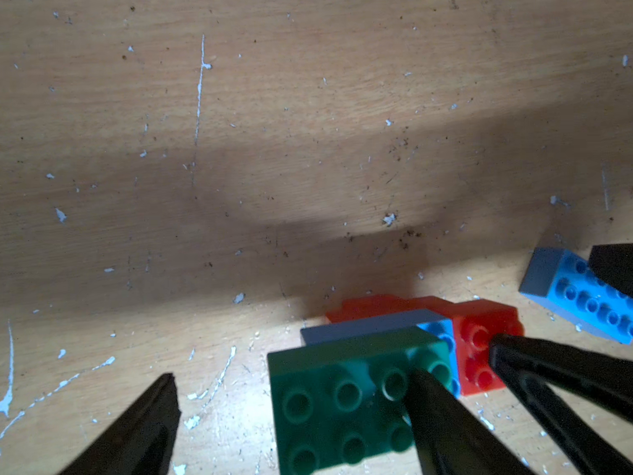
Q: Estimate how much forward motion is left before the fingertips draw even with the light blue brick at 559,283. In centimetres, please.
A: Approximately 6.7 cm.
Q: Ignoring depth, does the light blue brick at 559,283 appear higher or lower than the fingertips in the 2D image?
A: The light blue brick at 559,283 is higher in the 2D image.
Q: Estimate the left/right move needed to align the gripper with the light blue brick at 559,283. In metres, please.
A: Approximately 0.155 m to the right.
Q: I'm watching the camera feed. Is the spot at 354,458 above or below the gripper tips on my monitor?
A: In the photo, the spot at 354,458 is below the gripper tips.
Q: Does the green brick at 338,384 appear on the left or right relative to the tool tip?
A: My answer: right.
